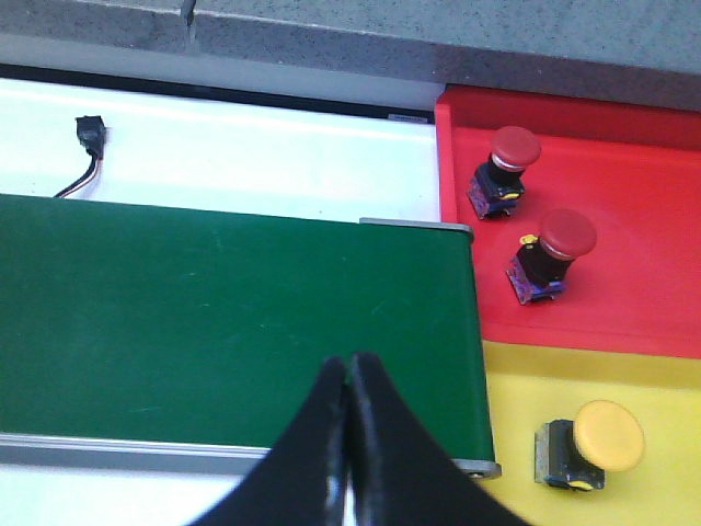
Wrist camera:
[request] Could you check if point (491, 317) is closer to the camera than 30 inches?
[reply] yes
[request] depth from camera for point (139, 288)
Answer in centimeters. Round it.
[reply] 32 centimeters
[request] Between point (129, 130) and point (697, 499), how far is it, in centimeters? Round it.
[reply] 51 centimeters
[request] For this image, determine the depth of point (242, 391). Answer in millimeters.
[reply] 293 millimeters
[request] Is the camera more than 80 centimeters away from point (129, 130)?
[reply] no
